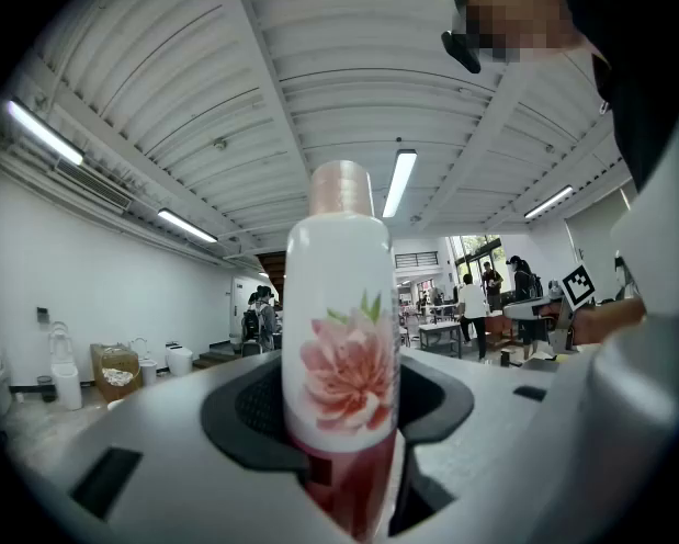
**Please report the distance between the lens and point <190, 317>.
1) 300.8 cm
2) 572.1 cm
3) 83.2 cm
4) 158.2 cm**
1

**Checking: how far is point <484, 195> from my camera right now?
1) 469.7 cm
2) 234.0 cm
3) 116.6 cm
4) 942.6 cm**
2

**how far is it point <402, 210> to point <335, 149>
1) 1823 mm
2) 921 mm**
1

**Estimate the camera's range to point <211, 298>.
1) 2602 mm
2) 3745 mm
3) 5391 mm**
2

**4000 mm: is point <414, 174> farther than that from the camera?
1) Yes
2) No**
2

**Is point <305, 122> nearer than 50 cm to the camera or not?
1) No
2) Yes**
1

